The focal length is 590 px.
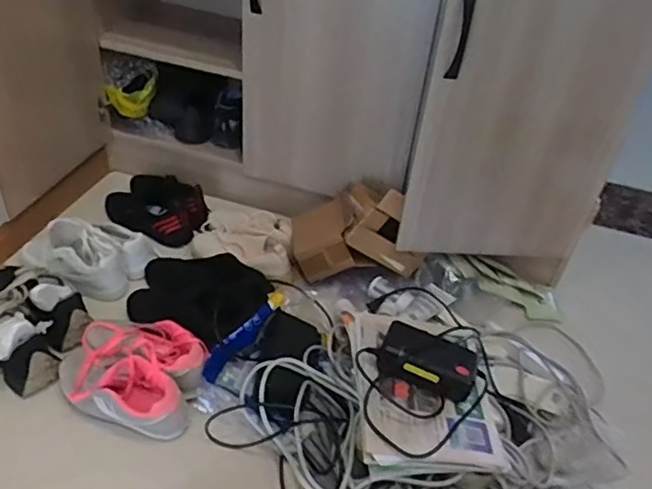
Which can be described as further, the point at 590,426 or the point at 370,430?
the point at 590,426

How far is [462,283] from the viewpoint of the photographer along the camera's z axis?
127.6 cm

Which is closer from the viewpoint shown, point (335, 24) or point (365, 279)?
point (335, 24)

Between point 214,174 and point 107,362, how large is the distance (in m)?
0.577

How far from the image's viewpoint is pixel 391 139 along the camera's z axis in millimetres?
1256

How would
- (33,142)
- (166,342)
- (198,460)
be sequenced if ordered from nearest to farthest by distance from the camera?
1. (198,460)
2. (166,342)
3. (33,142)

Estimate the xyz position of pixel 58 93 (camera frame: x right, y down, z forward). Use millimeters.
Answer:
(-575, -324, 1271)

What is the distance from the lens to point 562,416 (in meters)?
1.060

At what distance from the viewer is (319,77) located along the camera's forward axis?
1227 mm

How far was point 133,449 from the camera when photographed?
3.086ft

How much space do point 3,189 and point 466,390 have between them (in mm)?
956

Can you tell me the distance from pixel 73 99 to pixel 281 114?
46.7 centimetres

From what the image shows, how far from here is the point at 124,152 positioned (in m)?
1.524

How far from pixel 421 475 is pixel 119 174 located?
1048mm

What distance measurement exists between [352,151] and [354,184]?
75 millimetres

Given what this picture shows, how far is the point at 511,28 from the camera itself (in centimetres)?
92.5

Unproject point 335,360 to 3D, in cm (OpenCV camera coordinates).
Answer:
(1.7, 20.8, 105.8)

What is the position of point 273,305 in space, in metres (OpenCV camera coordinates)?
(-0.098, 0.113, 1.096)

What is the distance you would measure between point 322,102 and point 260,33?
18.8cm

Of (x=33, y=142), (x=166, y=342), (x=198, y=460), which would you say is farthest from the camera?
(x=33, y=142)

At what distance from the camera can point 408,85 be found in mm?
1166

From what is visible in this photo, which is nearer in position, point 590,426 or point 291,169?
point 590,426

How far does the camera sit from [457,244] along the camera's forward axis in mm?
1392
